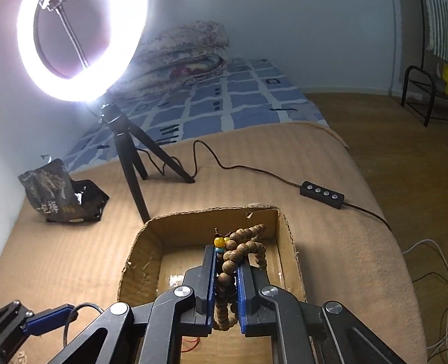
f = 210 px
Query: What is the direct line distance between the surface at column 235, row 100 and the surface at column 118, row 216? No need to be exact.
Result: 21 inches
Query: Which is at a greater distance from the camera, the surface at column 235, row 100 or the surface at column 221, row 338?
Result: the surface at column 235, row 100
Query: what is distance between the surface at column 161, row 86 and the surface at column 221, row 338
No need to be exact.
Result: 42 inches
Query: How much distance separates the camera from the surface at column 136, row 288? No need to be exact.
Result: 8 inches
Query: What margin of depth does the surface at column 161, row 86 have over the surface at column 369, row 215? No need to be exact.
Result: 27 inches
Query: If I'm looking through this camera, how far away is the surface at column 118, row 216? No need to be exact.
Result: 14 inches
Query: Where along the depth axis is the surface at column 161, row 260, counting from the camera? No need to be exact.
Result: 10 inches
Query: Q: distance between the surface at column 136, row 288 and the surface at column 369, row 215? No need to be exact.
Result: 13 inches
